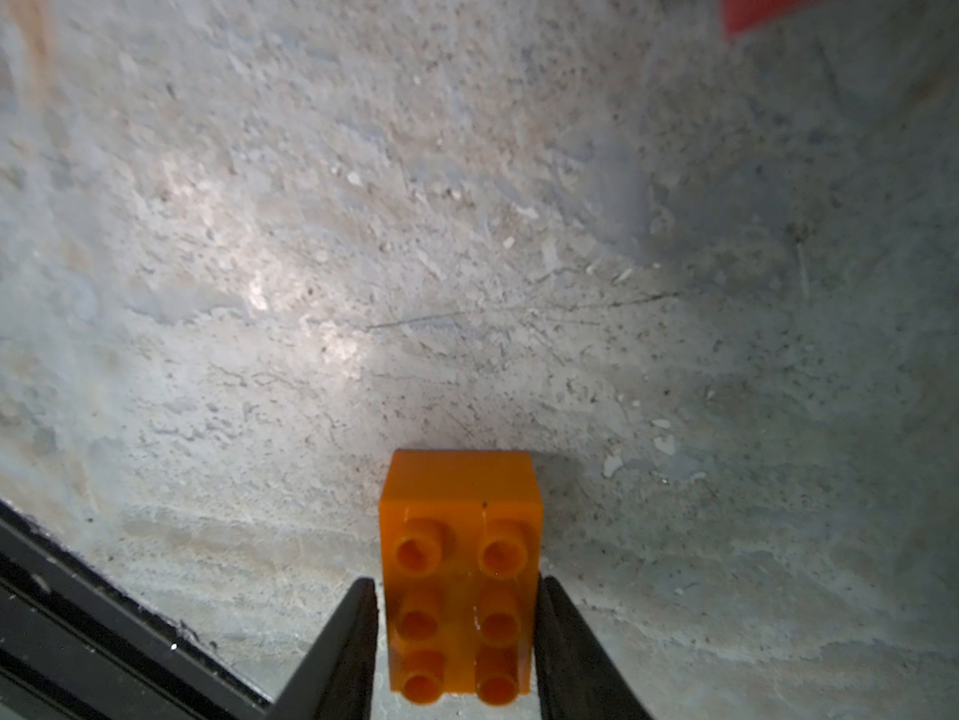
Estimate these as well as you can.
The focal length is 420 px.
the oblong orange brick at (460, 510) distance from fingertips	0.030 m
